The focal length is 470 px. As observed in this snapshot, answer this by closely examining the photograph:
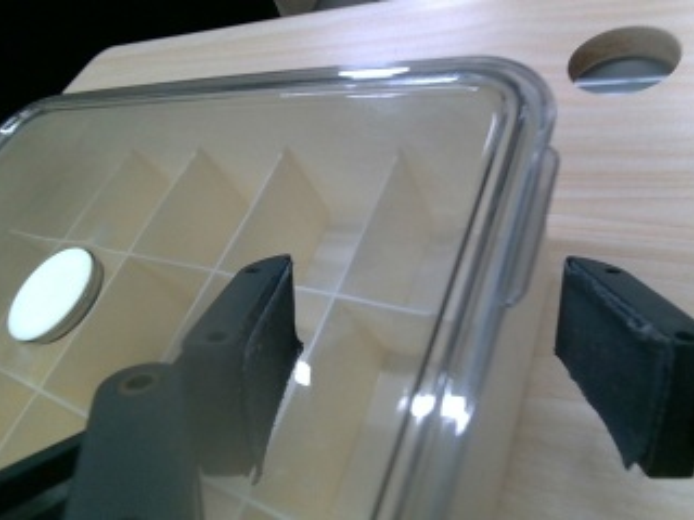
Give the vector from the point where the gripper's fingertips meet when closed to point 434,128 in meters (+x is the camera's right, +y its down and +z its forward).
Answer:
(0.012, -0.052, 0.050)

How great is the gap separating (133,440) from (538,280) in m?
0.14

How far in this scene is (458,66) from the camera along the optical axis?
5.78 inches

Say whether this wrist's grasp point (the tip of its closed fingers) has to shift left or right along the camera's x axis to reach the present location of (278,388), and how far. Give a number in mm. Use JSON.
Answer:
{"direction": "left", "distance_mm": 30}

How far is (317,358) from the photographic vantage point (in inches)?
5.96

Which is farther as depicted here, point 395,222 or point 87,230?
point 87,230

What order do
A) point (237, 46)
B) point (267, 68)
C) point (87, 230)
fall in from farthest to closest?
1. point (237, 46)
2. point (267, 68)
3. point (87, 230)

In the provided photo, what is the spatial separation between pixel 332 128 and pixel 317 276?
7.3 cm

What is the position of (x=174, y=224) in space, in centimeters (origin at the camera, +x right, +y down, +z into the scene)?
(-8.1, -1.7, 23.1)

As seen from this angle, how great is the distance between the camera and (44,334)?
155 millimetres

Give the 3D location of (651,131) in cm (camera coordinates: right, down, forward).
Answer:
(13.1, -5.6, 19.2)

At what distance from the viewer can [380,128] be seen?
0.570ft

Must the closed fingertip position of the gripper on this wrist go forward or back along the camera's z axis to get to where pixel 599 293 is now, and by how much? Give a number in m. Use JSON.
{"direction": "back", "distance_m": 0.030}

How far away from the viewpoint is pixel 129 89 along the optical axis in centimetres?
24.3

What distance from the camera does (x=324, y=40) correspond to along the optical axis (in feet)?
1.15

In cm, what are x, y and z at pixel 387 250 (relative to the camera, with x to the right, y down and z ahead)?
(1.5, -0.4, 17.6)

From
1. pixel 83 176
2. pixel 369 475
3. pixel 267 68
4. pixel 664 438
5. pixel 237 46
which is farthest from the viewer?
pixel 237 46

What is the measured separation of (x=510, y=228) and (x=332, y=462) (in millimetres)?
106

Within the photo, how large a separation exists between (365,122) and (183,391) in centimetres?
13.3

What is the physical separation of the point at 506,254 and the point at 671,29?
0.20 meters

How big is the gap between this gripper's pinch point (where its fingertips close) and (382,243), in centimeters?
6.3

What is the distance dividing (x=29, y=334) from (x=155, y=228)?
7.8 cm

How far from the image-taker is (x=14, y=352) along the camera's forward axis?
8.62 inches

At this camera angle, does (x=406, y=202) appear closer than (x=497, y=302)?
No

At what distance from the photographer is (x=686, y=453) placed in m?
0.07

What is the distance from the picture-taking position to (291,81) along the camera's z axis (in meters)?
0.19

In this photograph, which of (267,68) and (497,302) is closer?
(497,302)
